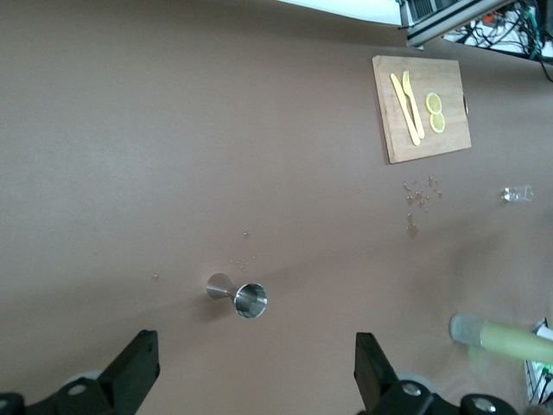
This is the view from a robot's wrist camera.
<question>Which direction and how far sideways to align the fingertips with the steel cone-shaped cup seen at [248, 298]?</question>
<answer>Roughly 3 cm to the left.</answer>
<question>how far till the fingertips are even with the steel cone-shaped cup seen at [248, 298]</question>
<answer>29 cm along the approach axis.</answer>
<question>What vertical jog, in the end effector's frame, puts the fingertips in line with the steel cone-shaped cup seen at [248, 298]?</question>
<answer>Move the gripper 8 cm down.</answer>
